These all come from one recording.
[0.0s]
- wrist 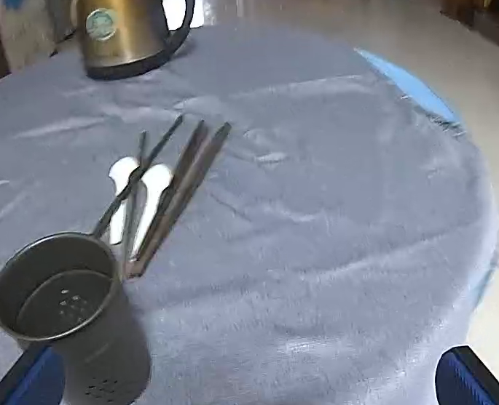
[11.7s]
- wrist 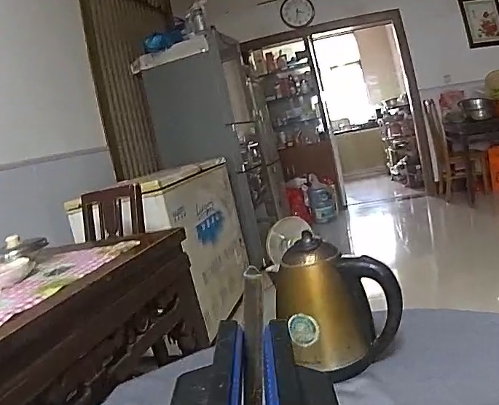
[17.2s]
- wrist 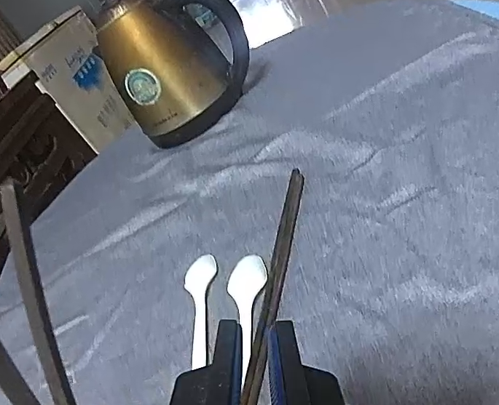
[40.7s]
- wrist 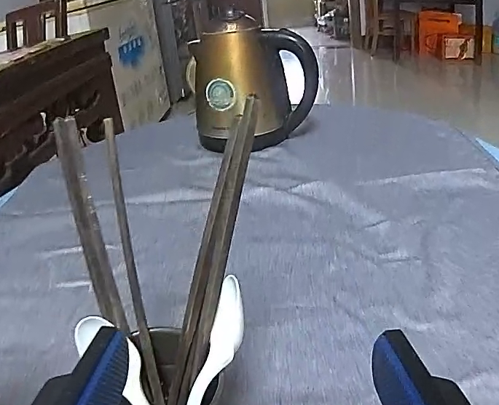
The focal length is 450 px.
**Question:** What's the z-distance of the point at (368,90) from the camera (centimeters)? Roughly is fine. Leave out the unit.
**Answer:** 305

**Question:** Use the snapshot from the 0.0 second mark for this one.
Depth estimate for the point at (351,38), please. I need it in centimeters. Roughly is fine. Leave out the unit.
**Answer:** 252

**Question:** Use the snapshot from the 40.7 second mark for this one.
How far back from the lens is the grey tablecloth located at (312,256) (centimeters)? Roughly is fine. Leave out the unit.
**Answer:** 46

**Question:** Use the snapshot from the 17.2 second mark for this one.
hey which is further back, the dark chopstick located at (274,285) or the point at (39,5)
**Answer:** point at (39,5)

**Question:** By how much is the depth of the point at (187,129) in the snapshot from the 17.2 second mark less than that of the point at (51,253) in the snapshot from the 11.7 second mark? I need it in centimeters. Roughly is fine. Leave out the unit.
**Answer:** 59

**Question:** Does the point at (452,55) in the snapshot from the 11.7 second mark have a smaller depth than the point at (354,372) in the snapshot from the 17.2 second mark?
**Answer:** no

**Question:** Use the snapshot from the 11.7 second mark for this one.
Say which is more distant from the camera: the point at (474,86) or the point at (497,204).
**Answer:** point at (474,86)

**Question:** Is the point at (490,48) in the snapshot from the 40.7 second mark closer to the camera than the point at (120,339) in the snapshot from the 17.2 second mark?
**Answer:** no

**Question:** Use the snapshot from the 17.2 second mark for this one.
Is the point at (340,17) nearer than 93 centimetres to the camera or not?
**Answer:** yes

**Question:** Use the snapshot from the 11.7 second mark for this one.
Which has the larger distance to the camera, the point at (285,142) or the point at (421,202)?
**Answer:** point at (285,142)

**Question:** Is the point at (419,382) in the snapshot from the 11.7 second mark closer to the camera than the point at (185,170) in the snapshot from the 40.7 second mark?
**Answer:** yes

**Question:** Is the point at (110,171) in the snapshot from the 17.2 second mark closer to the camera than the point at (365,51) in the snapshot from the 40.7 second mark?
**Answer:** yes

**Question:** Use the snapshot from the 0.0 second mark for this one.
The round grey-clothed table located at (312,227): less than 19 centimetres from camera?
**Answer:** no

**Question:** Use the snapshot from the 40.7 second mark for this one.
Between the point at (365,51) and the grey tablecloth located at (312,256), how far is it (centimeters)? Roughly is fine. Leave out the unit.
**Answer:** 425

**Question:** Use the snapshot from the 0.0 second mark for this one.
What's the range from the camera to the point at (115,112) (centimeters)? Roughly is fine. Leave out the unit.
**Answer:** 60

